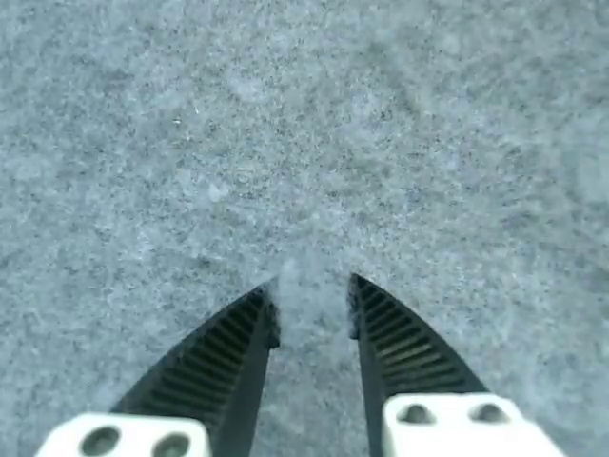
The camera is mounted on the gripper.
camera range to the surface at (183,310) ... 14.0 cm
the surface at (250,235) distance from lens ... 14.1 cm
range to the surface at (318,396) ... 13.4 cm
camera-to-surface at (531,53) distance ... 13.7 cm
real distance the surface at (294,237) to the surface at (91,169) ... 7.4 cm
